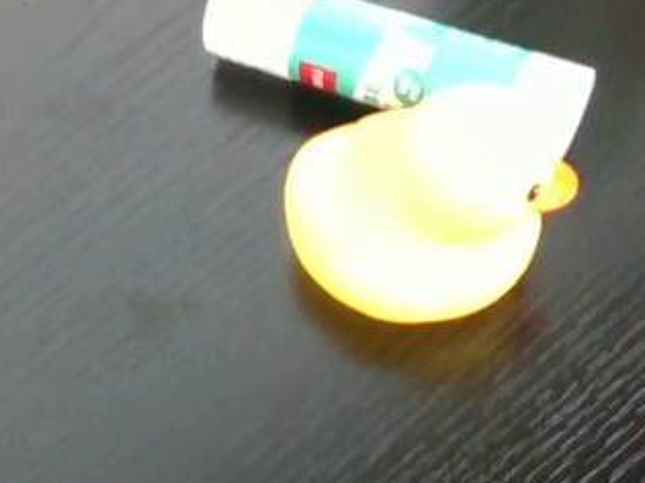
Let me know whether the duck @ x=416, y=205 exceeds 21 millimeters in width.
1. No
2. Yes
2
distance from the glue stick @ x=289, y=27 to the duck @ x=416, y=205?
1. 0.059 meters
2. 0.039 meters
1
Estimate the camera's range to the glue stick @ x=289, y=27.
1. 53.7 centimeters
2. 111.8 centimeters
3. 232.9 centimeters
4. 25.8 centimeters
4
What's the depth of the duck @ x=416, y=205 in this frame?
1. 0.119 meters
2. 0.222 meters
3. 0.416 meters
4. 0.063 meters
2
